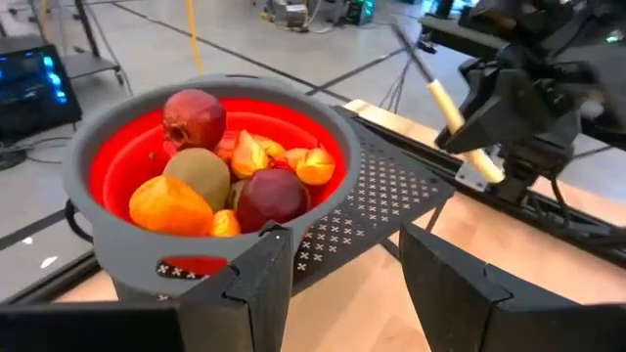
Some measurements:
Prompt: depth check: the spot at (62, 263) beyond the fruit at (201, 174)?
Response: Yes.

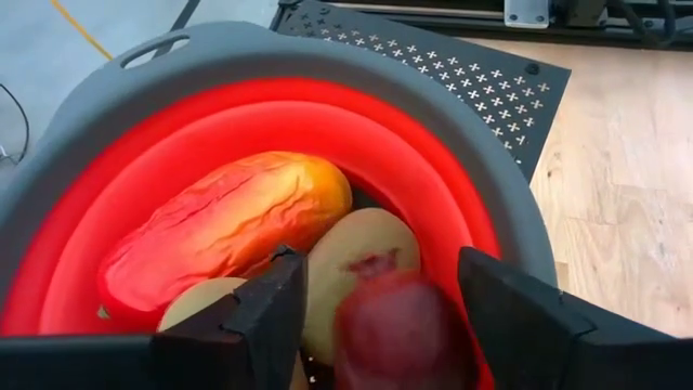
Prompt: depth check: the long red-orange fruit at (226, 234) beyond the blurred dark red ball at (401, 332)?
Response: Yes.

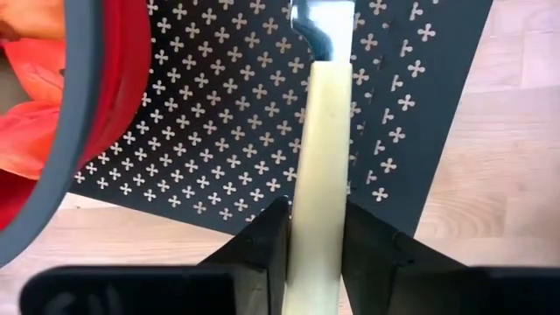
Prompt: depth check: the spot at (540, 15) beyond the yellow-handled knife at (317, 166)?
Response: Yes.

